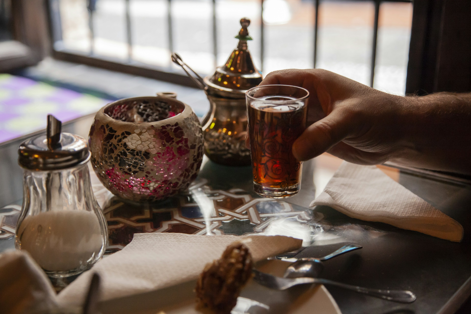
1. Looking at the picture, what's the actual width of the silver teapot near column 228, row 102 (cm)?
9 centimetres
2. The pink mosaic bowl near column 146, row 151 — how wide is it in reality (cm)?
10 centimetres
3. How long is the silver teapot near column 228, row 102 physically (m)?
0.16 metres
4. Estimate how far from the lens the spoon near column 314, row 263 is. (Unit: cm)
52 centimetres
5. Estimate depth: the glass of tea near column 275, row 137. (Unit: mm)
571 millimetres
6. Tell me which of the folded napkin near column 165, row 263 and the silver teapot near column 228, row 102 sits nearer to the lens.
The folded napkin
